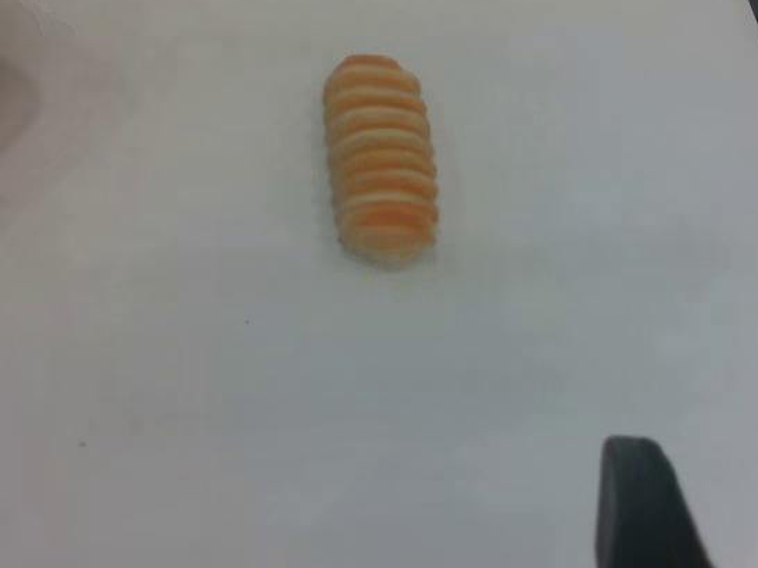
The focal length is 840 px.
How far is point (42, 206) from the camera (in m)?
0.52
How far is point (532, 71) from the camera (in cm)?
58.6
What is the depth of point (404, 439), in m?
0.45
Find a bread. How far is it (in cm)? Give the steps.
Location: (381, 165)
Edge pixels: (329, 165), (433, 152)
Size in the image = sqrt((433 - 329)**2 + (165 - 152)**2) = 105 px
True size ~ 6.3 cm
Distance = focal length * true size / size in the image = 840 * 6.3 / 105 = 50.4 cm
